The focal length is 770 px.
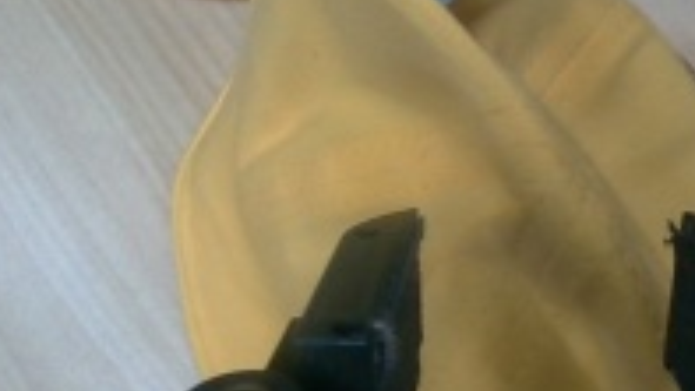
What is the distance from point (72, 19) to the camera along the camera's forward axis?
26.4 cm

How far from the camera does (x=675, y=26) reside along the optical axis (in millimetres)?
254

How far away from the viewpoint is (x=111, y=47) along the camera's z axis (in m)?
0.262

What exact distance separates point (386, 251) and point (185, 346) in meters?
0.162

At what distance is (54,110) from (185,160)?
48mm

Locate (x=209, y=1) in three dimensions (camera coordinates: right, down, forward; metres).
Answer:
(-0.043, -0.063, 0.263)

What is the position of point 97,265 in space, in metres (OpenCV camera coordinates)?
(-0.075, 0.022, 0.247)

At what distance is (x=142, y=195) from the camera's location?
0.823 feet

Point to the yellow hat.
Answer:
(485, 258)

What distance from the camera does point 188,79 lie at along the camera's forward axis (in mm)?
258

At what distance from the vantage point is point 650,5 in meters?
0.256

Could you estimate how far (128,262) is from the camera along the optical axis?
24.7cm

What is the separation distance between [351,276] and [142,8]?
201mm

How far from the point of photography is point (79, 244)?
24.9 cm

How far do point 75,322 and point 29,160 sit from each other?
0.053m
